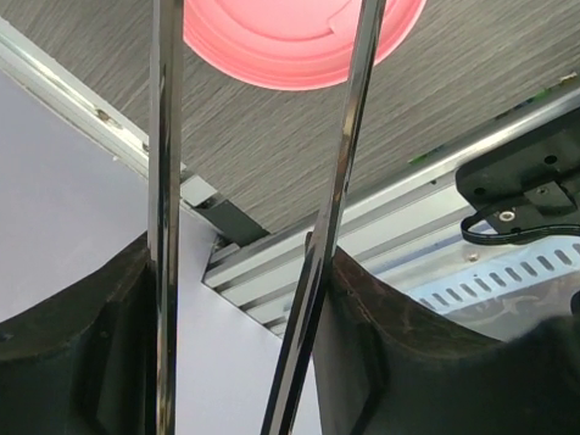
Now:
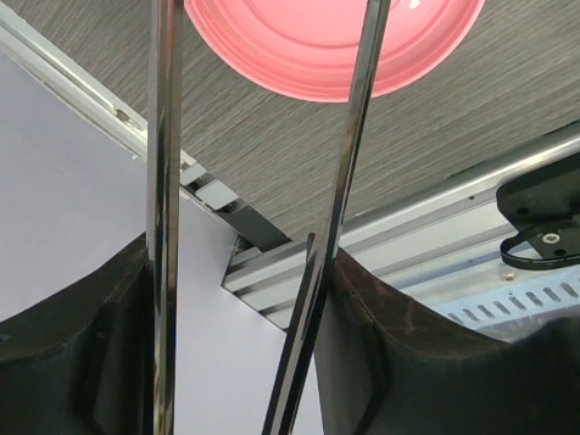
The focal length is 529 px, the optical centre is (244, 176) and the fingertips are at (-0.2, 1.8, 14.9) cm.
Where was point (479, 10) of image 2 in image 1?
[425, 0]
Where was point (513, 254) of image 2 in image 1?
[473, 231]
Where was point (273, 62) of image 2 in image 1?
[244, 56]
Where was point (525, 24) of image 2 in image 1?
[469, 14]
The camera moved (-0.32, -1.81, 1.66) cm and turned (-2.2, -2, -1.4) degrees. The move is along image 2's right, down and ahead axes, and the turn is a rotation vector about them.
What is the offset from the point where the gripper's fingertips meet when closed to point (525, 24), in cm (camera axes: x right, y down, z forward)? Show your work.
In image 1: (469, 14)
Lens distortion: small
Corrected for the turn = (469, 14) rotated by (2.2, 2, 1.4) degrees = (498, -5)
Shift in y = -5 − 24 = -29 px
Pixels from centre = -5 − 176 = -181 px
Depth = (focal length × move down − pixels from centre × move ahead) / shift = (529 × (-1.81) − (-181) × 1.66) / (-29) = (-957.49 − (-300.46)) / (-29) = -657.03 / (-29) = 22.7 cm
Right of the camera ≈ 12.2 cm
Down from the camera ≈ -6.6 cm
From the fingertips = (right, down, depth) − fingertips = (12.2, -6.6, 22.7) − (-0.2, 1.8, 14.9) = (12.4, -8.4, 7.8) cm
Between the fingers? no
